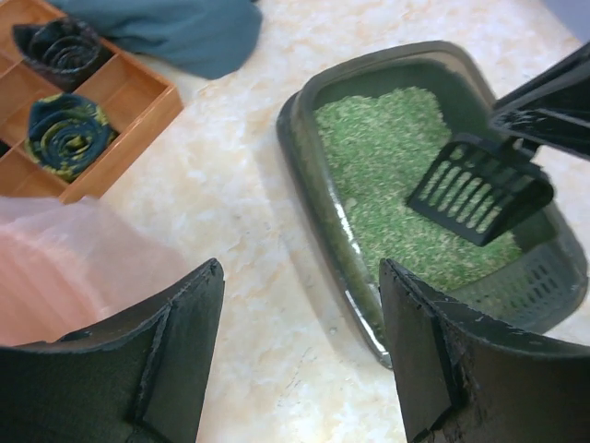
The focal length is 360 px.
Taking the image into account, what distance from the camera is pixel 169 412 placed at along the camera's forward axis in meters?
0.090

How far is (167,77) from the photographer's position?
506mm

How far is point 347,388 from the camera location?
0.389 metres

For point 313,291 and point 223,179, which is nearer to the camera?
point 313,291

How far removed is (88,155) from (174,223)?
12.1cm

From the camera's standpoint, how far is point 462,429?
0.075 meters

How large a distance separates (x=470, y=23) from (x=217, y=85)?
1.387 feet

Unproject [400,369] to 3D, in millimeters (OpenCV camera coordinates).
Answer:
(33, 49, 118)

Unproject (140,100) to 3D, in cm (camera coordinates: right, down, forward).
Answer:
(-21.5, -16.4, 48.2)

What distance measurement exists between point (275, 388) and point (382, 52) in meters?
0.386

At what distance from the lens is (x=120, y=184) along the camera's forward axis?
1.473ft

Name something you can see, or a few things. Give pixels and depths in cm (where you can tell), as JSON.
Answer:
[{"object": "blue-grey cloth", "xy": [175, 32], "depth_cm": 45.5}, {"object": "black slotted scoop", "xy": [479, 188], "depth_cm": 34.2}, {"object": "orange compartmented tray", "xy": [101, 101]}]

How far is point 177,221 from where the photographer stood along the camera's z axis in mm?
438

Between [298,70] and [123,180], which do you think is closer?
[123,180]

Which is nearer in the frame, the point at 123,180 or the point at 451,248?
the point at 451,248

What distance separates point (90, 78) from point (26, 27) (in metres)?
0.090

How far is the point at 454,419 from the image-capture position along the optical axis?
0.254ft

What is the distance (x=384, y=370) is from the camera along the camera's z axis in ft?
1.303
